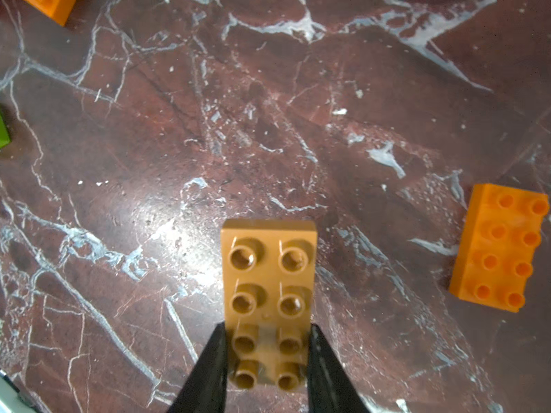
Estimate how far from the lens the point at [442, 14] is. Report lengths in centimetres. Number only. 14.1
Which is farther from the spot the photo was taken from, the point at [413, 49] or the tan brick at [268, 264]? point at [413, 49]
Range to the point at [495, 28]? Report lengths in centimetres. Number only. 13.9
Estimate the camera's range to the point at [300, 95]. Report lengths in centimetres. Number only. 15.0
How far is it from the point at [300, 95] over to the tan brick at [268, 264]? Report lengths in centimetres. Number only. 11.3
Is the point at [3, 242] at a shallower depth than the point at [451, 37]? No.
What's the depth of the point at [199, 38] in this frame? Report lengths in centimetres. Number only. 15.3
